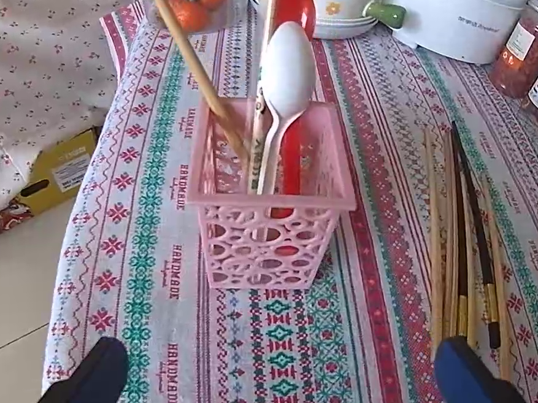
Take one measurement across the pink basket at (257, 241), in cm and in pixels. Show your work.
Physical span ≈ 7.5 cm
Edge pixels: (186, 197), (354, 195)
Span in pixels = √((354 − 186)² + (197 − 195)²) = 168 px
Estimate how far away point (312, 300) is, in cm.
24.8
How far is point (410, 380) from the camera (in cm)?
22.3
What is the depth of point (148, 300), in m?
0.233
